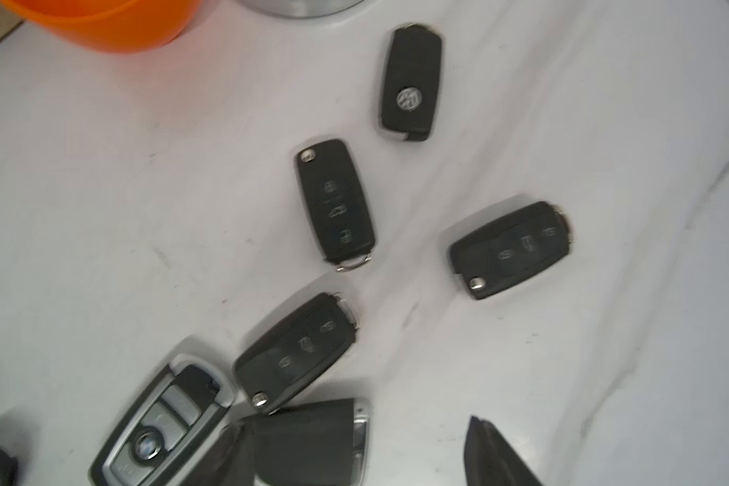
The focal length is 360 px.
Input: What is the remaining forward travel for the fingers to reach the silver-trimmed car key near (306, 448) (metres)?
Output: 0.054 metres.
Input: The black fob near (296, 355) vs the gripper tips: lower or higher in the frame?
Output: Higher.
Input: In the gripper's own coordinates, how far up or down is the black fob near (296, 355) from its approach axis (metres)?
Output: Down by 0.046 metres.
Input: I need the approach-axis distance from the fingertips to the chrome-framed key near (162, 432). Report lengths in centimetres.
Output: 5.7 centimetres.
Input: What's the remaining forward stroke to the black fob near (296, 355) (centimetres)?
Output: 7.8 centimetres.
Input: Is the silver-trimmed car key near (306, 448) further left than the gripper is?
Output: Yes.
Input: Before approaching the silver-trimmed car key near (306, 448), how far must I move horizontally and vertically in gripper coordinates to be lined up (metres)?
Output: Left by 0.028 metres; down by 0.082 metres.
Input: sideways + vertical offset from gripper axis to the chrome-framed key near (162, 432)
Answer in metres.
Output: Left by 0.100 metres; down by 0.075 metres.
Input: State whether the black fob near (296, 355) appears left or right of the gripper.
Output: Left.
